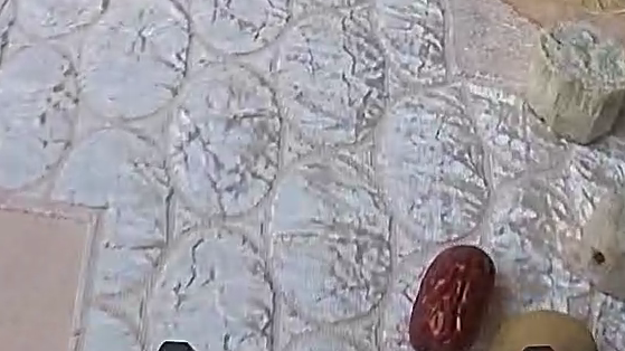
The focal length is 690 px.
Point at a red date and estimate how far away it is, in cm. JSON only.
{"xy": [452, 297], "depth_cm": 15.1}
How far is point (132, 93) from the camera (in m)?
0.178
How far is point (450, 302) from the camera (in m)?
0.151
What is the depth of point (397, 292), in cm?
16.8
